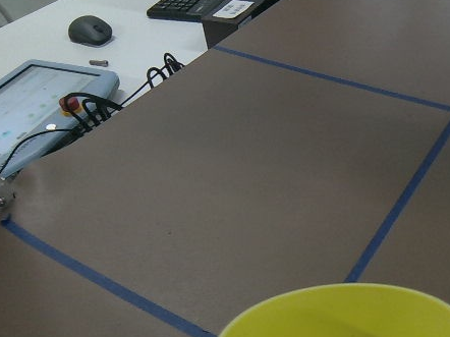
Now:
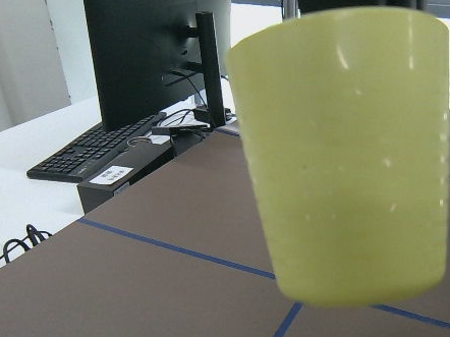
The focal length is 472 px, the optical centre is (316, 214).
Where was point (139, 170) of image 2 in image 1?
[260, 4]
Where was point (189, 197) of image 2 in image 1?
[319, 26]
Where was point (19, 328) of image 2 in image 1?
[180, 140]
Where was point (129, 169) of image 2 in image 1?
[250, 3]
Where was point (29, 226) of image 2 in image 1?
[166, 55]
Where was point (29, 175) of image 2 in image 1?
[149, 15]
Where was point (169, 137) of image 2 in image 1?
out of view
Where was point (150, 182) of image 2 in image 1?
[275, 12]
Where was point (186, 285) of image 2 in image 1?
[330, 107]
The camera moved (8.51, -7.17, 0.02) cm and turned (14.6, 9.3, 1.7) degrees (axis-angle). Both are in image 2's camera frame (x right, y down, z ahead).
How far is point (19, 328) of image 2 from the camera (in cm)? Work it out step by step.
Match in image 1: (180, 140)
Lens distortion: small
Corrected for the turn = (180, 140) rotated by (-14.6, -9.3, -1.7) degrees = (93, 266)
Shift in x = 93 - 19 = 74 px
Pixels from centre = 93 - 316 = -223 px
Depth = (focal length * move right - pixels from centre * move ahead) / shift = (472 * 8.51 - (-223) * 0.02) / 74 = (4016.72 - (-4.46)) / 74 = 4021.18 / 74 = 54.3 cm
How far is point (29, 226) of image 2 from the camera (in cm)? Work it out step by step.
Match in image 1: (166, 55)
Lens distortion: small
Corrected for the turn = (166, 55) rotated by (-14.6, -9.3, -1.7) degrees = (83, 181)
Shift in x = 83 - 29 = 54 px
Pixels from centre = 83 - 316 = -233 px
Depth = (focal length * move right - pixels from centre * move ahead) / shift = (472 * 8.51 - (-233) * 0.02) / 54 = (4016.72 - (-4.66)) / 54 = 4021.38 / 54 = 74.5 cm
